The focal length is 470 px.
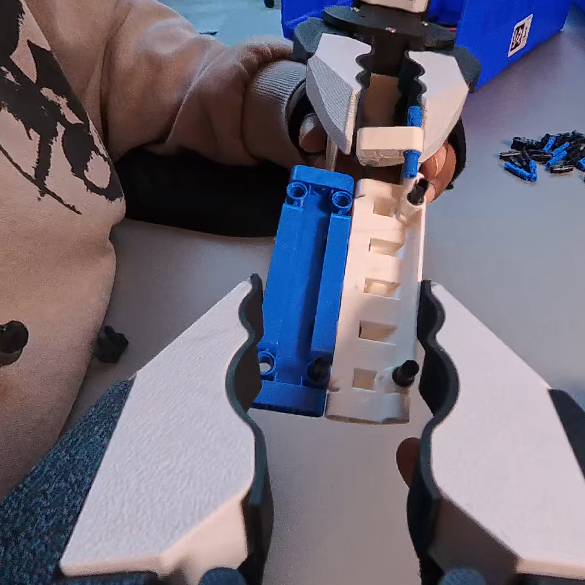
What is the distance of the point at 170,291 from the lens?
1.026 feet

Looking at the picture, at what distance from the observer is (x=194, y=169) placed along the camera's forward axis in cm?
38.0

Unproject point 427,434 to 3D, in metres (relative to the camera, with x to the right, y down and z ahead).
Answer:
(0.024, 0.025, 0.077)

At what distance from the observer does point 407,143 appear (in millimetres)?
160

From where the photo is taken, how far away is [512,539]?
2.32 inches

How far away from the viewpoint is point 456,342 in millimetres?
100

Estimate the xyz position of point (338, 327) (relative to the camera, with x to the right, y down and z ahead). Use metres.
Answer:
(0.015, 0.011, 0.141)

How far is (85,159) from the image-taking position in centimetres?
30.8

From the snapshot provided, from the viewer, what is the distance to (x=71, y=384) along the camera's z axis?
0.257 meters

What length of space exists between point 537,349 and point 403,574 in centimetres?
13.6

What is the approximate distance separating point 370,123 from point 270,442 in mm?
177

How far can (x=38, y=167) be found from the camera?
268 millimetres

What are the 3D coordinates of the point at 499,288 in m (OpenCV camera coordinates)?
(0.128, -0.001, 0.272)

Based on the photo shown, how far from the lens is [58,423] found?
24.3 cm

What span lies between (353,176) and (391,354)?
73mm
